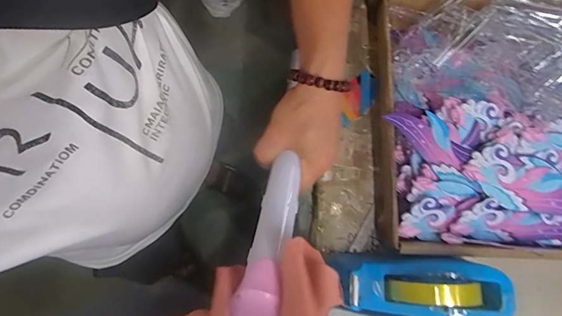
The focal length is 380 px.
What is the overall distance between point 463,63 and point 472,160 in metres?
0.147

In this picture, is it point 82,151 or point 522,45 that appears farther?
point 522,45

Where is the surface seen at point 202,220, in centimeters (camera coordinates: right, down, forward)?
(-25.4, 20.0, 121.2)

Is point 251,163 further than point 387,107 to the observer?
Yes

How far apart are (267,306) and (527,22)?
522 millimetres

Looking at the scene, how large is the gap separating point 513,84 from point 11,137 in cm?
58.2

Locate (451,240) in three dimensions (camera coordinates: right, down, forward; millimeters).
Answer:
(220, 106, 510)

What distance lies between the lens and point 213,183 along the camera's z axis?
1.230 m

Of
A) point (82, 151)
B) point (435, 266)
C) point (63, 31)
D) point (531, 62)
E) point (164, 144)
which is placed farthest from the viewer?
point (531, 62)

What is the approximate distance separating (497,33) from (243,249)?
0.878m

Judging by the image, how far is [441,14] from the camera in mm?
538

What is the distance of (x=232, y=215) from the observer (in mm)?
1200

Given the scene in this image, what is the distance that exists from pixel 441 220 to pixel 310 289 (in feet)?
1.037

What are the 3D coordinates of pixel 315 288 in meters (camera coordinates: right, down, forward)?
(0.022, 0.088, 0.262)

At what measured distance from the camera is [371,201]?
1.850 feet

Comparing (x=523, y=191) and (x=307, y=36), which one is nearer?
(x=307, y=36)

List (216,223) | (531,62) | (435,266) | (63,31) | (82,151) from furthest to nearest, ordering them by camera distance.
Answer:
(216,223), (531,62), (435,266), (82,151), (63,31)

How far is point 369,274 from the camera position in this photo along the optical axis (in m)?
0.482

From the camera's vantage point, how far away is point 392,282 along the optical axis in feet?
1.524

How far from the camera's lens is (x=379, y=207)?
0.557 meters

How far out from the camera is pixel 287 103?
0.336 metres

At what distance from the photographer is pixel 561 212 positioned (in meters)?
0.500

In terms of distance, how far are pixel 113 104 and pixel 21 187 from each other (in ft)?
0.269
